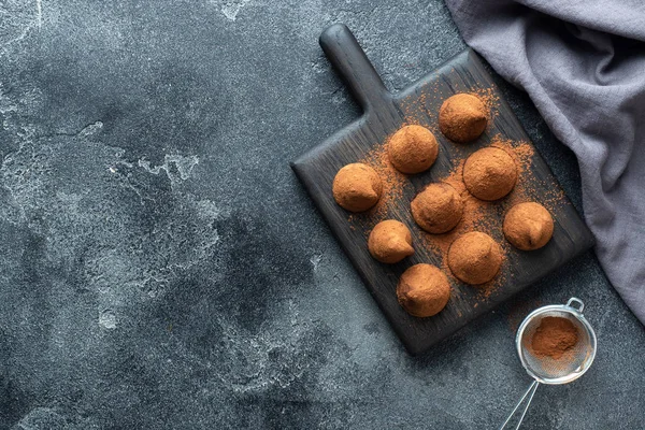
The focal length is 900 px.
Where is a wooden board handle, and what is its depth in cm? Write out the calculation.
Location: (354, 66)
Edge pixels: (328, 27), (377, 104)
Size in the image = √((377 - 328)² + (104 - 27)²) = 91 px
True size ≈ 6.9 cm
Depth = focal length · true size / size in the image = 900 · 6.9 / 91 = 68.2 cm
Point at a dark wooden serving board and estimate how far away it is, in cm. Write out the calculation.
Location: (449, 153)
Edge pixels: (330, 27), (498, 301)
Size in the image = √((498 - 330)² + (301 - 27)²) = 321 px
True size ≈ 24.3 cm
Depth = focal length · true size / size in the image = 900 · 24.3 / 321 = 68.1 cm
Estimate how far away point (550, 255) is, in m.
0.677
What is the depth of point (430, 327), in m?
0.675
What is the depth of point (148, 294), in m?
0.703
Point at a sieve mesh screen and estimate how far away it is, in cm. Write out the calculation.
Location: (562, 362)
Edge pixels: (520, 347), (592, 354)
Size in the image = √((592 - 520)² + (354 - 347)²) = 72 px
True size ≈ 5.5 cm
Depth = focal length · true size / size in the image = 900 · 5.5 / 72 = 68.8 cm
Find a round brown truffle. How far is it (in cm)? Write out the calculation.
Location: (424, 290)
Edge pixels: (397, 288), (449, 292)
Size in the image = √((449 - 397)² + (292 - 288)²) = 52 px
True size ≈ 3.9 cm
Depth = focal length · true size / size in the image = 900 · 3.9 / 52 = 67.5 cm
